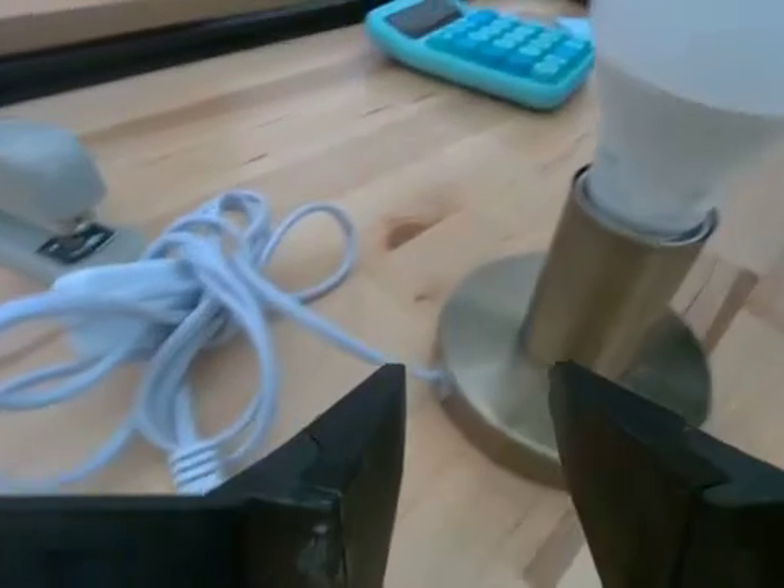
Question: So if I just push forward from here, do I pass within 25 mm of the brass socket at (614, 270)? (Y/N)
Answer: N

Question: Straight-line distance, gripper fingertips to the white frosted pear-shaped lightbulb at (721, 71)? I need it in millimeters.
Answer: 74

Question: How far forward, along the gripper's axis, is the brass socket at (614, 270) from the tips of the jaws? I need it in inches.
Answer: 1.4

